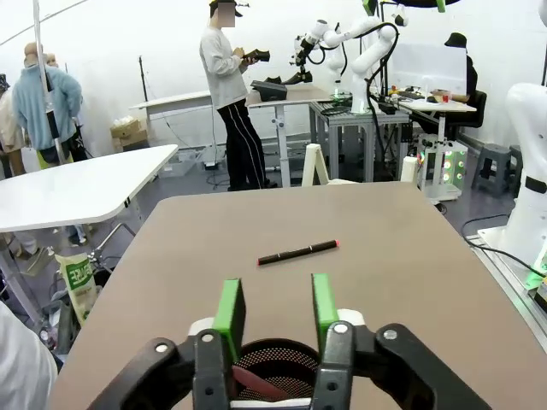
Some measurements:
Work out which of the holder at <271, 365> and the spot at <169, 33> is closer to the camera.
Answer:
The holder at <271, 365>
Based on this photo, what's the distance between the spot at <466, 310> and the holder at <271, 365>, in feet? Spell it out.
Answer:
One foot
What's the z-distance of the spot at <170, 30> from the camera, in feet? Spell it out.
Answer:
Eleven feet
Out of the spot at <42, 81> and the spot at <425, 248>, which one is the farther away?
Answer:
The spot at <42, 81>
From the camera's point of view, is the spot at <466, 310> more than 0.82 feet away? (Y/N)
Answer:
Y
